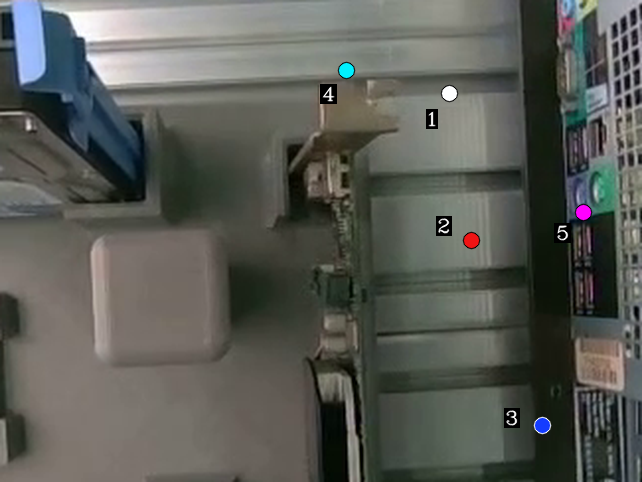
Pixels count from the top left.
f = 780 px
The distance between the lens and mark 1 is 12.7 inches.
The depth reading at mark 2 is 12.6 inches.
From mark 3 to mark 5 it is 3.3 inches.
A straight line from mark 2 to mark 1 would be 2.3 inches long.
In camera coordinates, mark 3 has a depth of 11.9 inches.
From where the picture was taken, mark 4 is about 12.7 inches away.
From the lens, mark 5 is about 11.5 inches away.
